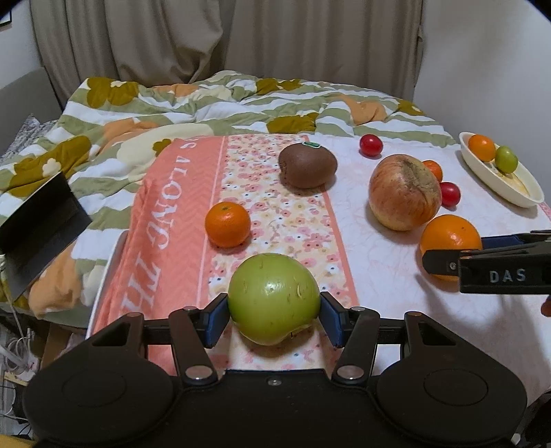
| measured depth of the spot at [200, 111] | 80 cm. |
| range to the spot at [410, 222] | 20 cm. |
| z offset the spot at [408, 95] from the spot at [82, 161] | 57 cm. |
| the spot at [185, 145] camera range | 30 cm. |
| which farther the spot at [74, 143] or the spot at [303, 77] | The spot at [303, 77]. |
